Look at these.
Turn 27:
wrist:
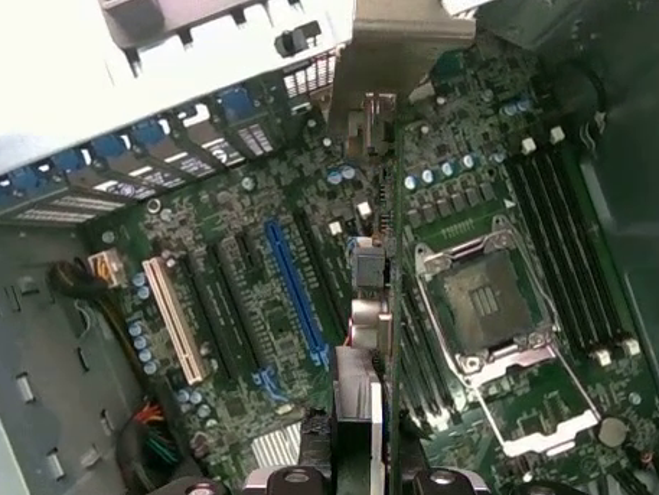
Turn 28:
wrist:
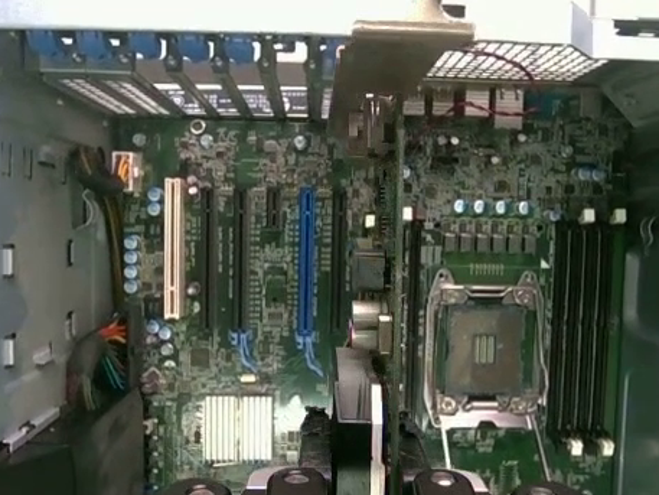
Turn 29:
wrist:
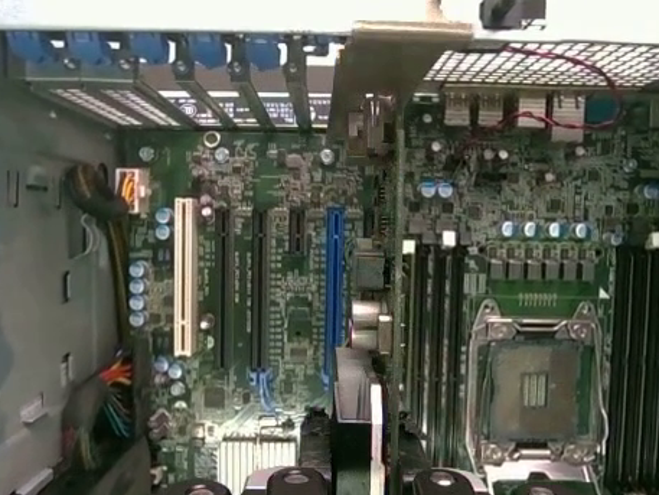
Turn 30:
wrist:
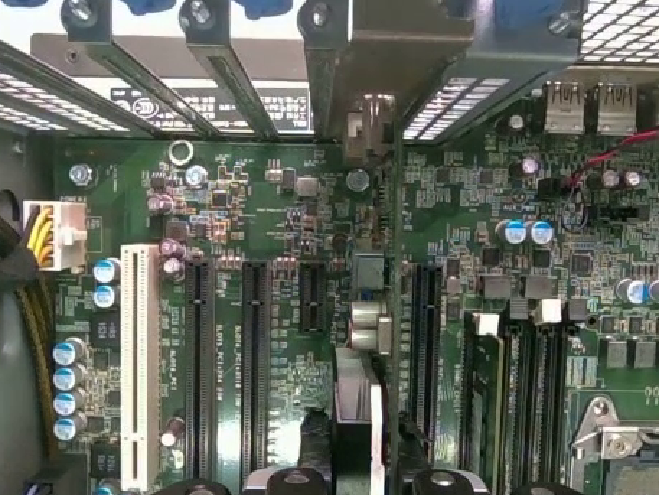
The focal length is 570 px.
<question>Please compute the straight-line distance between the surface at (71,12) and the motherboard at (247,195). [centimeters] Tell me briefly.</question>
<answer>Around 11.4 cm, point to point.</answer>
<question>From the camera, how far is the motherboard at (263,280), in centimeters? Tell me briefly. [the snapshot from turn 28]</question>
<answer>36.0 cm.</answer>
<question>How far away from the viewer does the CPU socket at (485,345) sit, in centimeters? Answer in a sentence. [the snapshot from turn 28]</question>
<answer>I'd estimate 36.4 cm.</answer>
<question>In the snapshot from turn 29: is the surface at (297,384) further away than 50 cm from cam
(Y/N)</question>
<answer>N.</answer>
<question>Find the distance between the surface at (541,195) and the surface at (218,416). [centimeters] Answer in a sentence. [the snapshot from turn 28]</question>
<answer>The distance is about 25.0 cm.</answer>
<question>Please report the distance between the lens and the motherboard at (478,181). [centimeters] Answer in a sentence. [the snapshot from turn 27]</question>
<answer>Its depth is about 38.0 cm.</answer>
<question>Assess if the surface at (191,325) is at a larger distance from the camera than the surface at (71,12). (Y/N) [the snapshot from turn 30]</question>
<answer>Y.</answer>
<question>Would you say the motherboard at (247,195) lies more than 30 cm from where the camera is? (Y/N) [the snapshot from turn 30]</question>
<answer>N.</answer>
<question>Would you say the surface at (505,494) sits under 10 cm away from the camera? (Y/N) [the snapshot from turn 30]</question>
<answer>N.</answer>
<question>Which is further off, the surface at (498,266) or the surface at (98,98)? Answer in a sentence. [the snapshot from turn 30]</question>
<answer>My answer is the surface at (498,266).</answer>
